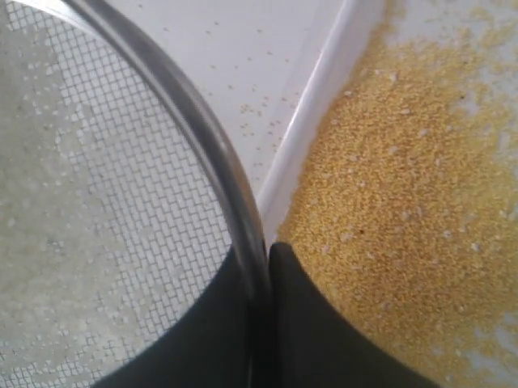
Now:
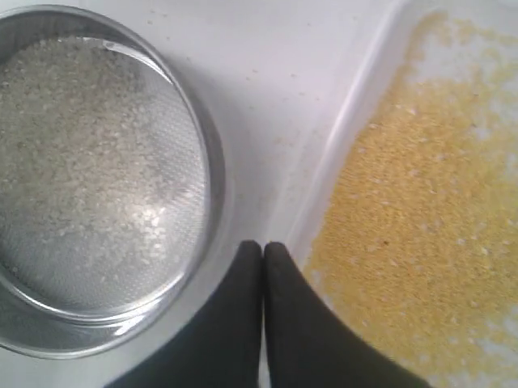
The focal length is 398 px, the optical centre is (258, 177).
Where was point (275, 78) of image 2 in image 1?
[239, 37]
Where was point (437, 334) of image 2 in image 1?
[418, 343]
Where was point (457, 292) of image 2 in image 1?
[442, 292]
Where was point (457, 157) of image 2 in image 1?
[444, 133]
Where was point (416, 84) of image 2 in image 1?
[399, 48]
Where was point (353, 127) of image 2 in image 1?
[326, 95]
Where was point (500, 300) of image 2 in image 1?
[492, 303]
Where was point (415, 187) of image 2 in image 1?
[395, 168]
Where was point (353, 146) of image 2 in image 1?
[325, 118]
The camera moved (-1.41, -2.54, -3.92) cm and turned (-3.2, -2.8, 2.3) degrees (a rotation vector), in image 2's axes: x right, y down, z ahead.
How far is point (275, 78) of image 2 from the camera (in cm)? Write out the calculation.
In image 1: (239, 37)
Lens distortion: small
Corrected for the turn = (239, 37) rotated by (3.2, 2.8, -2.3) degrees = (252, 12)
Parallax in y = 12 - 78 = -66 px
Pixels from centre = 12 - 177 = -165 px
Depth = (focal length × move down - pixels from centre × move ahead) / parallax = (398 × (-2.54) - (-165) × (-3.92)) / (-66) = (-1010.92 - 646.8) / (-66) = -1657.72 / (-66) = 25.1 cm
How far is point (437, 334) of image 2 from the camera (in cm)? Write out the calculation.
In image 1: (418, 343)
Lens distortion: small
Corrected for the turn = (418, 343) rotated by (3.2, 2.8, -2.3) degrees = (444, 314)
Parallax in y = 314 - 334 = -20 px
Pixels from centre = 314 - 177 = 137 px
Depth = (focal length × move down - pixels from centre × move ahead) / parallax = (398 × (-2.54) - 137 × (-3.92)) / (-20) = (-1010.92 - (-537.04)) / (-20) = -473.88 / (-20) = 23.7 cm
